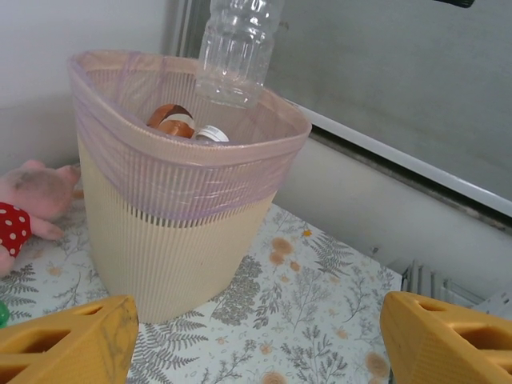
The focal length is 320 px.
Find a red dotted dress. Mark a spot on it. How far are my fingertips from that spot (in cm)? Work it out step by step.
Where the fingertips would meet: at (258, 309), depth ≈ 9.3 cm
Red dotted dress: at (14, 220), depth ≈ 44.1 cm
Forward = object depth - fingertip depth = 44.1 - 9.3 = 34.8 cm
Right of the fingertips ≈ -33.8 cm
Down from the fingertips ≈ 0.5 cm
Straight-line distance = √(forward² + right² + down²) = √(34.8² + (-33.8)² + 0.5²) = 48.5 cm
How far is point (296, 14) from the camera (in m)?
0.688
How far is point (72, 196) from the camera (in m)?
0.537
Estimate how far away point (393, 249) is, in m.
0.824
